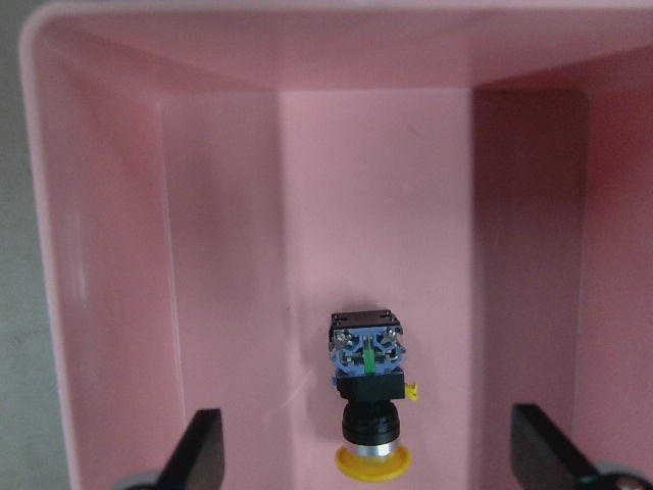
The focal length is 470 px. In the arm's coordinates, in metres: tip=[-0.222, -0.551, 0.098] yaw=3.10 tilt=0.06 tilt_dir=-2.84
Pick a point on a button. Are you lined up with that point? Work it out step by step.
Button: at (369, 397)
Spot straight below the gripper: (347, 356)
Error right in the picture ≈ 0.010 m
Error up in the picture ≈ -0.020 m
Picture right, in the arm's axes = (cos(yaw), sin(yaw)) = (cos(3.10), sin(3.10)) = (-0.999, 0.042)
Picture up, in the arm's axes = (-sin(yaw), cos(yaw)) = (-0.042, -0.999)
Move = error right × picture right + error up × picture up = 0.010 × (-0.999, 0.042) + (-0.020) × (-0.042, -0.999) = (-0.009, 0.020) m
New position = tip + move = (-0.222, -0.551) + (-0.009, 0.020) = (-0.231, -0.531) m
Length of the move = √((-0.009)² + 0.020²) = 0.022 m
Lined up (within 0.02 m)? 0.022 ≥ 0.02, so no
